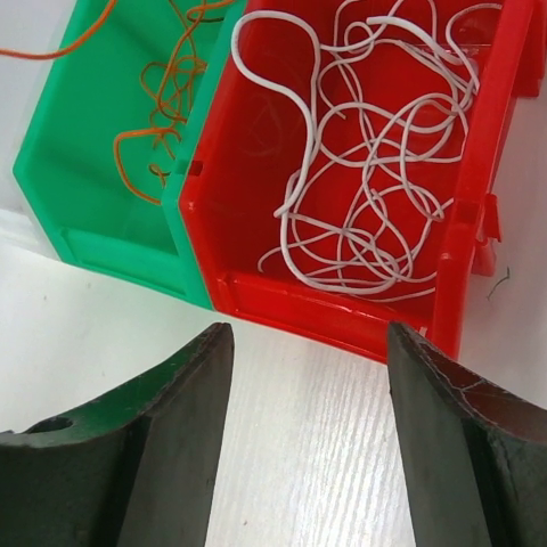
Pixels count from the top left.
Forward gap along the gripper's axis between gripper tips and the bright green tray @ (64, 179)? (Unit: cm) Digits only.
13.7
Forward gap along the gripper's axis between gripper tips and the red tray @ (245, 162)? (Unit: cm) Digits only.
9.8
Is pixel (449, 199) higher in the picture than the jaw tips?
yes
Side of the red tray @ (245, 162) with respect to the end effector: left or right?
left
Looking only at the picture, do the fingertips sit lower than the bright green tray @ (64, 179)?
yes
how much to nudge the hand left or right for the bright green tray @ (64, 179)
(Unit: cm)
left: 13.9
